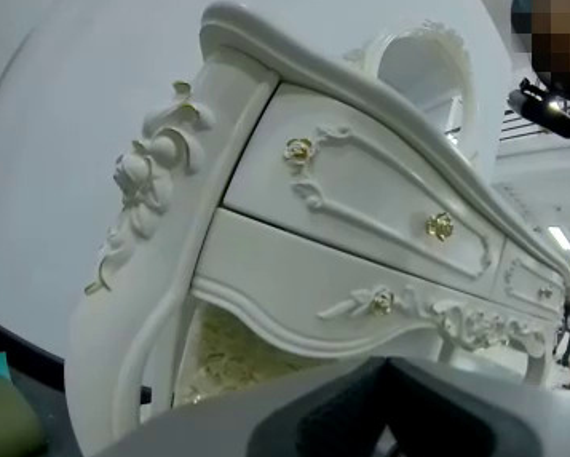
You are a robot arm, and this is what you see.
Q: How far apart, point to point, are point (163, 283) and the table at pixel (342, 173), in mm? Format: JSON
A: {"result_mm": 158}
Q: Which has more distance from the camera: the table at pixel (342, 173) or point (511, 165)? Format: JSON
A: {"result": "point (511, 165)"}
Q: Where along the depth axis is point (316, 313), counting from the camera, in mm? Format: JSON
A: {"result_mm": 189}
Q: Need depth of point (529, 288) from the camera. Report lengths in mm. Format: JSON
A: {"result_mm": 296}
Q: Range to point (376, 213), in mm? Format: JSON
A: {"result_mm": 197}
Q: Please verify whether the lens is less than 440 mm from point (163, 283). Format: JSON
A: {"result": true}
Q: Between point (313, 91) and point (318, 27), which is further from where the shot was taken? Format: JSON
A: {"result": "point (318, 27)"}
